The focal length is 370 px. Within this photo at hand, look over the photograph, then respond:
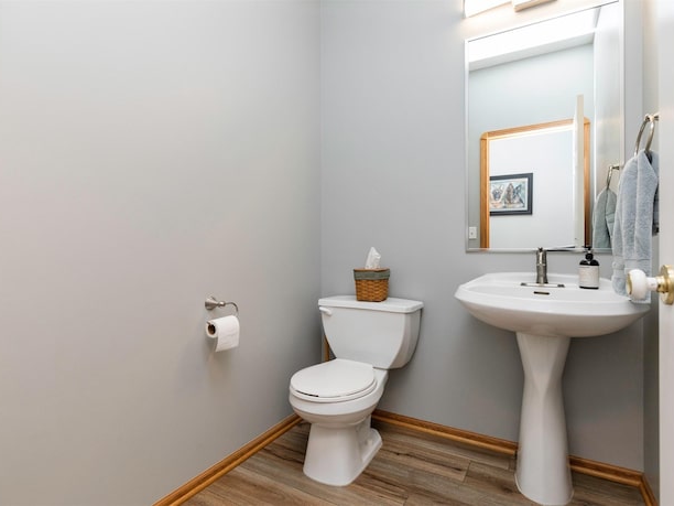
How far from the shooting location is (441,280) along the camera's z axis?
5.96ft

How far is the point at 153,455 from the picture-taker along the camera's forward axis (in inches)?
50.6

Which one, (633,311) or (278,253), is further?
(278,253)

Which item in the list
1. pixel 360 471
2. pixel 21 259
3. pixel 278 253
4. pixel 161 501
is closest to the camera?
pixel 21 259

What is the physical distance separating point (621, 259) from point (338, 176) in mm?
1376

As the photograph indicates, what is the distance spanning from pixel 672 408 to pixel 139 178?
1.45 meters

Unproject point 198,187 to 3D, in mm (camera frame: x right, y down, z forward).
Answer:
(-539, -253, 1432)

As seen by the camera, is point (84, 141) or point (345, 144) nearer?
point (84, 141)

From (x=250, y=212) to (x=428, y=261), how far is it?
90 cm

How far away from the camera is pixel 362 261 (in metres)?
2.03

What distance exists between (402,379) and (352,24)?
1961mm

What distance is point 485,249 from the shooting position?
1.72 meters

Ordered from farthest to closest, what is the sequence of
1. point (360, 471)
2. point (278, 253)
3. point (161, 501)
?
point (278, 253) > point (360, 471) > point (161, 501)

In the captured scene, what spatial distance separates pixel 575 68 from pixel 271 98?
1.36 m

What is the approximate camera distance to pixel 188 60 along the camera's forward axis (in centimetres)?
139

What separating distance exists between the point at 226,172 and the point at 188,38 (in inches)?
19.9

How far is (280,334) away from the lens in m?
1.86

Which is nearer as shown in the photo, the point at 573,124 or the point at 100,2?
the point at 100,2

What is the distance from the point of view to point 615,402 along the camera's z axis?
1.48 meters

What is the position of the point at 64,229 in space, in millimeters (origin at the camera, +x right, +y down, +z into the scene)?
(-772, -66, 1041)

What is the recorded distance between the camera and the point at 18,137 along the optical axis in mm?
949

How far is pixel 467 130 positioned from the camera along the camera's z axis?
1.75 meters

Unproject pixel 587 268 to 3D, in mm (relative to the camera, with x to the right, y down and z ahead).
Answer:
(971, 60, 1424)
